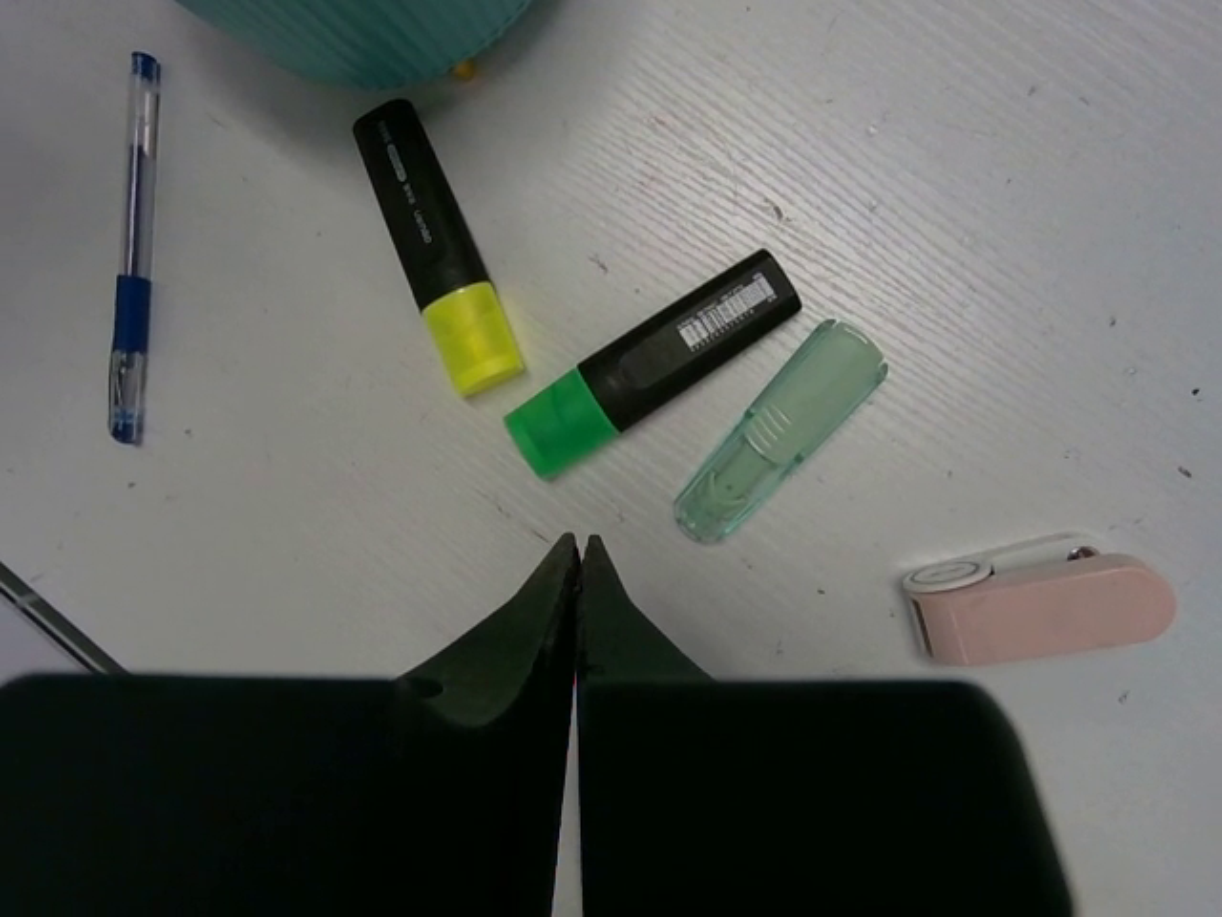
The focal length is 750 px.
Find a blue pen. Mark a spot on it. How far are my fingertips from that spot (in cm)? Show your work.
Where the fingertips would meet: pixel (579, 553), depth ~ 14.9 cm
Blue pen: pixel (126, 249), depth ~ 29.3 cm
Forward = object depth - fingertip depth = 29.3 - 14.9 = 14.4 cm
Right of the fingertips ~ -18.5 cm
Down from the fingertips ~ -10.4 cm
Straight-line distance = sqrt(forward**2 + right**2 + down**2) = sqrt(14.4**2 + (-18.5)**2 + (-10.4)**2) = 25.6 cm
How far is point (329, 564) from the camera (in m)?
0.289
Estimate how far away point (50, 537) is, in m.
0.313
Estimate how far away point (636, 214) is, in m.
0.257
